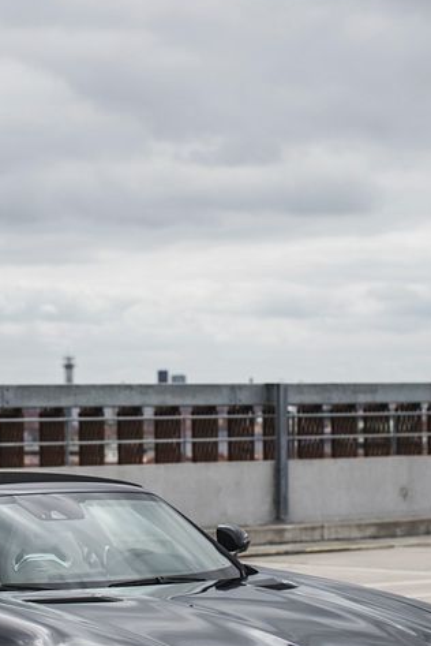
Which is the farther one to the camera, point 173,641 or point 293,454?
point 293,454

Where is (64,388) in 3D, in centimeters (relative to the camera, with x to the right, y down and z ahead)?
(-178, 78, 2266)

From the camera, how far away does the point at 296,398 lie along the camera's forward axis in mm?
24569

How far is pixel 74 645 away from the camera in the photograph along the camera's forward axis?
6.38m

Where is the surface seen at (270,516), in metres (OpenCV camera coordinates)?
(0.70, 2.44, 24.21)

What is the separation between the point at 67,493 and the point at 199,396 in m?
15.9

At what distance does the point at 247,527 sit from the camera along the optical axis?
76.9ft

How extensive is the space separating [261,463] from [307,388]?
1261 millimetres

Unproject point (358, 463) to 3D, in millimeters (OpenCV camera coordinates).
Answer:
(1859, 1838, 25151)

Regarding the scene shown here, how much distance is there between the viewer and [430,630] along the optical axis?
23.0 ft

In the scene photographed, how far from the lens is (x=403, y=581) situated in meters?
17.8

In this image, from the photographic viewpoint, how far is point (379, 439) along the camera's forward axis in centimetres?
2572

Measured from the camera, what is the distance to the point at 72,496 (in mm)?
7854

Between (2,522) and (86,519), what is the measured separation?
36 cm

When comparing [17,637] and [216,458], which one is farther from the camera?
[216,458]

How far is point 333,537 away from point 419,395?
3.10 meters

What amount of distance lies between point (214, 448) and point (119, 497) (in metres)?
15.9

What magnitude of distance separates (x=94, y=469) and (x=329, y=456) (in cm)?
380

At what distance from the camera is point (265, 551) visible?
22.0m

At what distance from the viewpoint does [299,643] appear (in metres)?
6.55

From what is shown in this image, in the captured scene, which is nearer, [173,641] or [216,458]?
[173,641]
